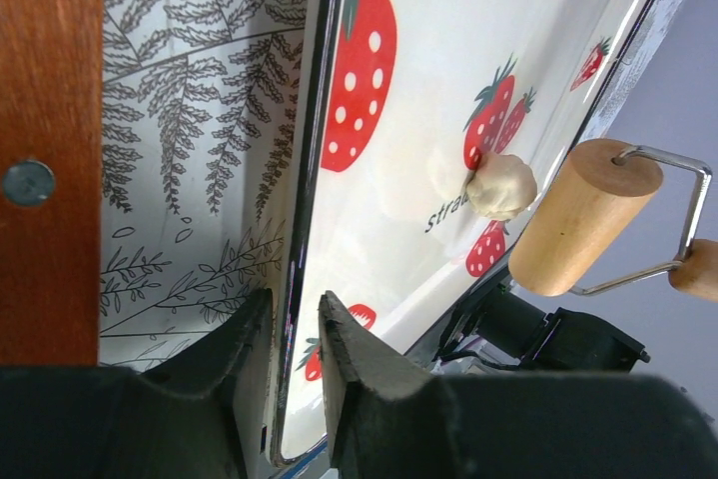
Of the roller seen at [608, 181] and the dough, nearest the camera position is the roller.
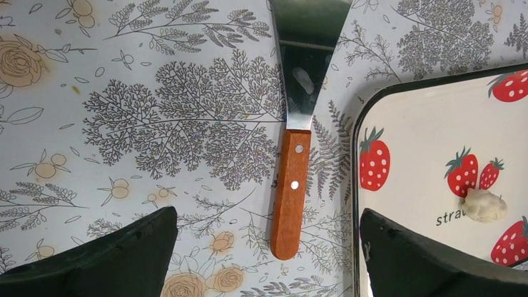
Of the strawberry tray and the wooden handle, nearest the camera position is the wooden handle.
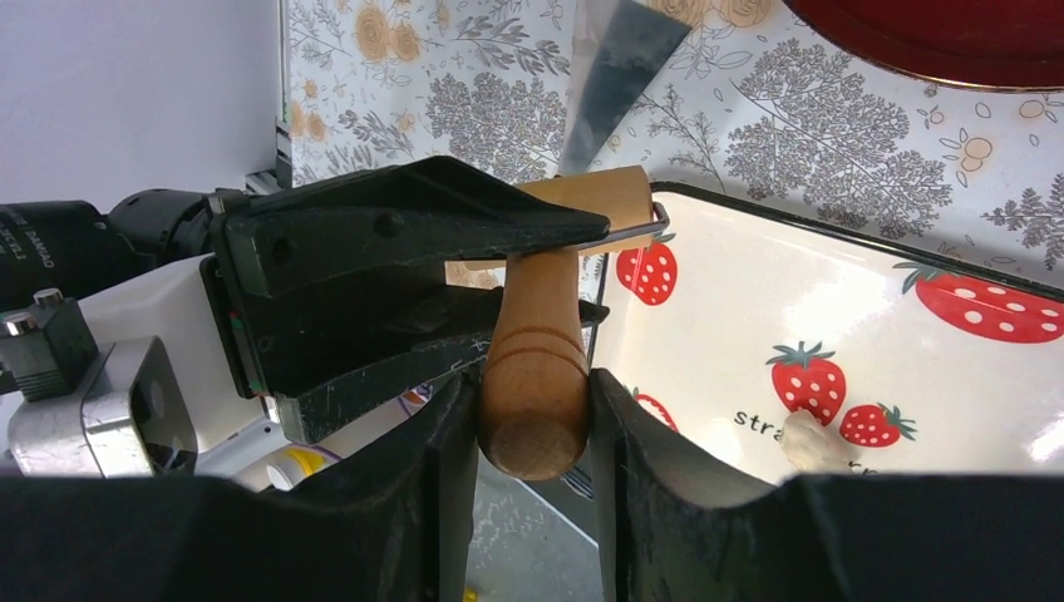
Of the wooden handle seen at [533, 391] and the strawberry tray, nearest the camera position is the wooden handle.
